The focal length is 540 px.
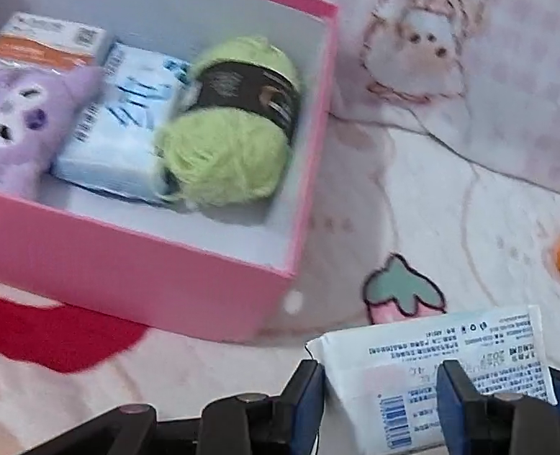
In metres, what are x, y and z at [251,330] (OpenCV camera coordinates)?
(-0.017, 0.057, 0.299)

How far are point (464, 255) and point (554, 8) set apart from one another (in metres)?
0.224

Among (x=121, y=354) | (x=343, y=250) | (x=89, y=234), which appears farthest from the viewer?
(x=343, y=250)

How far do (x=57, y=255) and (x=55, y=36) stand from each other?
19.3 centimetres

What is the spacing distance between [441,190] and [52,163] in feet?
0.989

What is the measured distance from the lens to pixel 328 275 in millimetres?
370

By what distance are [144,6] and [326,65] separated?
0.148m

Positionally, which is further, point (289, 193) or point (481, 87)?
point (481, 87)

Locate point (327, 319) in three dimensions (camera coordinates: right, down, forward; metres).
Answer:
(0.031, 0.060, 0.353)

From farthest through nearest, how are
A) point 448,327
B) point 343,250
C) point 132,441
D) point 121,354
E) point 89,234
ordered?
point 343,250 > point 121,354 > point 89,234 > point 448,327 > point 132,441

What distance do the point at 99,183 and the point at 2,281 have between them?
0.298 ft

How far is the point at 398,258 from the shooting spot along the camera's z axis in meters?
0.391

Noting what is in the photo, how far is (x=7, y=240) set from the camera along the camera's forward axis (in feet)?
0.825

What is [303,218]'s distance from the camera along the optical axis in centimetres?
25.5

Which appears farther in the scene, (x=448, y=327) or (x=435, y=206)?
(x=435, y=206)

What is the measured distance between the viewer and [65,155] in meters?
0.335

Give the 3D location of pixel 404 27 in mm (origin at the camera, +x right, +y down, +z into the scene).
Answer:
(90, -155, 389)

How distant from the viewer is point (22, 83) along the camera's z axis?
1.077 feet

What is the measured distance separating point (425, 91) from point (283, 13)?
0.140 metres

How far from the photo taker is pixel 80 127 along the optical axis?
13.63 inches

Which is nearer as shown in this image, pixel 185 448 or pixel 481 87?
pixel 185 448

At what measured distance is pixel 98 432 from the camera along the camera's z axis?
0.293 ft

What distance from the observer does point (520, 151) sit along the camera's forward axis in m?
0.441
